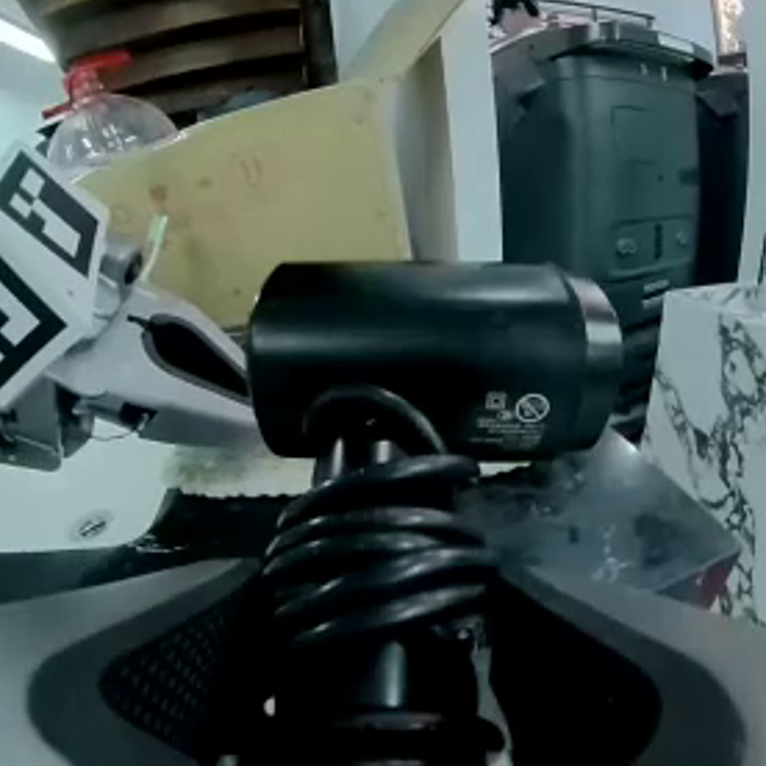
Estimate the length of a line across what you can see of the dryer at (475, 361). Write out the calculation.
Physical span ≈ 11.8 cm
Edges: (247, 356), (622, 365)
Span in pixels = √((622 − 247)² + (365 − 356)²) = 375 px
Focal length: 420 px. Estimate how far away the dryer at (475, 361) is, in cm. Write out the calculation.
Depth = focal length × physical span / span in pixels = 420 × 11.8 / 375 = 13.2 cm
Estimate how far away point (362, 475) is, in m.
0.102
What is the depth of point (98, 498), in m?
0.448
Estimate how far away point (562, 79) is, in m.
0.742
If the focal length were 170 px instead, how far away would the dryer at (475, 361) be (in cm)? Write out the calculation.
Depth = focal length × physical span / span in pixels = 170 × 11.8 / 375 = 5.3 cm
